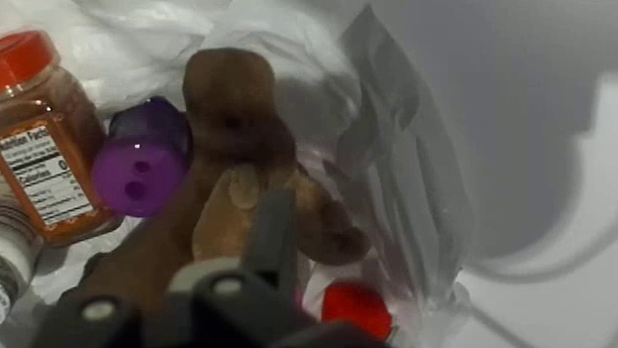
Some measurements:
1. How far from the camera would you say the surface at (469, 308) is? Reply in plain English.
The estimated depth of the surface at (469, 308) from the camera is 0.482 m.
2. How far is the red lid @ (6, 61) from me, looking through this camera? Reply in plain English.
Measured from the camera, the red lid @ (6, 61) is 0.346 m away.
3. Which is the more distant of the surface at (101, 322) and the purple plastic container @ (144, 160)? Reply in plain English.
Measured from the camera, the farther of the surface at (101, 322) and the purple plastic container @ (144, 160) is the purple plastic container @ (144, 160).
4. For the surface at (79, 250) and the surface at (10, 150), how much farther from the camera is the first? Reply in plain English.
The difference in camera distance, the surface at (79, 250) minus the surface at (10, 150), is 0.077 m.
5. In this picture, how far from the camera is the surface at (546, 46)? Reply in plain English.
The camera sees the surface at (546, 46) at a depth of 0.399 m.
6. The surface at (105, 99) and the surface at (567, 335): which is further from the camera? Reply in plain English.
Checking the surface at (105, 99) against the surface at (567, 335), the farther from the camera turns out to be the surface at (567, 335).
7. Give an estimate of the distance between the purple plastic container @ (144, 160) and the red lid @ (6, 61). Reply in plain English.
The Euclidean distance from the purple plastic container @ (144, 160) to the red lid @ (6, 61) measures 0.078 m.
